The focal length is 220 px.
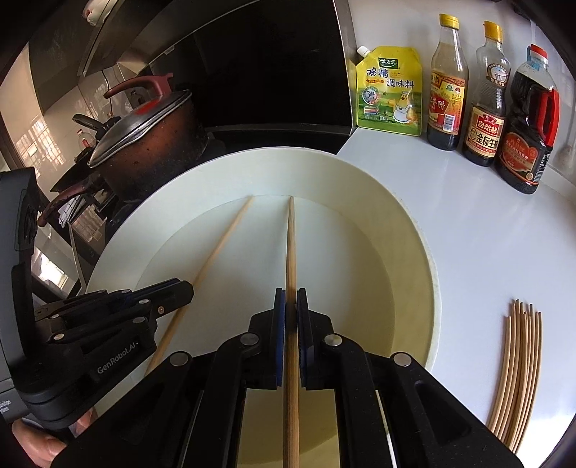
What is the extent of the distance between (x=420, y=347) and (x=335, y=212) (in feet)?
0.50

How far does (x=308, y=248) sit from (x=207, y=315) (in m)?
0.11

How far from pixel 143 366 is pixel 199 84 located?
1.958 feet

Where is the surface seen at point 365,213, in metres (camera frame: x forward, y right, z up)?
(0.178, 0.064, 0.017)

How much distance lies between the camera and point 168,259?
224 mm

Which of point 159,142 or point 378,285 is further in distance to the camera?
point 159,142

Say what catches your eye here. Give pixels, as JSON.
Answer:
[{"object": "counter", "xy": [486, 234]}]

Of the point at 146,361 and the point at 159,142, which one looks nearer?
the point at 146,361

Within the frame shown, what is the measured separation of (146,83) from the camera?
22.9 cm

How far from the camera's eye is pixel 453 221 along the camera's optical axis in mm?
206

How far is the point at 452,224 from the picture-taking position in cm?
20.3

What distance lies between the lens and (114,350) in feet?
0.20

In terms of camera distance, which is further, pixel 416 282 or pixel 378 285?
pixel 378 285

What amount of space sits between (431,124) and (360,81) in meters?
0.15

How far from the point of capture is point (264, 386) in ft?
0.20

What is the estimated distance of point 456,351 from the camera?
125 millimetres

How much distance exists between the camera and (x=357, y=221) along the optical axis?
193 mm

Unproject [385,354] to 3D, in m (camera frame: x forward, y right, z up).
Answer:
(0.123, 0.067, -0.081)
